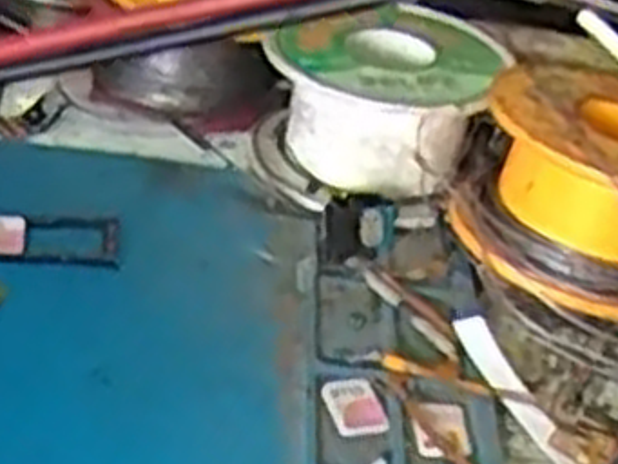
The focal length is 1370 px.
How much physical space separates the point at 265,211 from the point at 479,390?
6.5 cm

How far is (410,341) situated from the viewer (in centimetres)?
25.4

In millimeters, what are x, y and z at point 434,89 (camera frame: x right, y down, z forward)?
(26, -29, 283)

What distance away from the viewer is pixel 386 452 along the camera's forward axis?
22.7cm

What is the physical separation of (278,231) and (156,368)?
50mm

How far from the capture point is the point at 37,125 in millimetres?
306

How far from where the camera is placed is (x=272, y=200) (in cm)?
29.0

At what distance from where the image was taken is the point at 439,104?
0.28 meters

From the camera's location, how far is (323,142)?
0.962ft

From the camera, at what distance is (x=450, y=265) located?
27.8 centimetres

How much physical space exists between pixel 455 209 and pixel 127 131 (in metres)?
0.08

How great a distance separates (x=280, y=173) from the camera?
0.30m

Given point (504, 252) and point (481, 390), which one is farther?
point (504, 252)

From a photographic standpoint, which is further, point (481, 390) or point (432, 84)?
point (432, 84)

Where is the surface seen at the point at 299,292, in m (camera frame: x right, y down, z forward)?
(-0.002, 0.012, 0.263)

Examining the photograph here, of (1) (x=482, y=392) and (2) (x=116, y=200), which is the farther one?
(2) (x=116, y=200)

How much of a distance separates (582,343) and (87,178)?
108mm

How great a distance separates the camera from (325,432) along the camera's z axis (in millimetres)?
231

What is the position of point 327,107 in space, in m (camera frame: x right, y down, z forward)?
(0.004, -0.025, 0.281)

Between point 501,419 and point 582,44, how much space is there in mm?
101

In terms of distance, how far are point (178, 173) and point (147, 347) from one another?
0.06 m
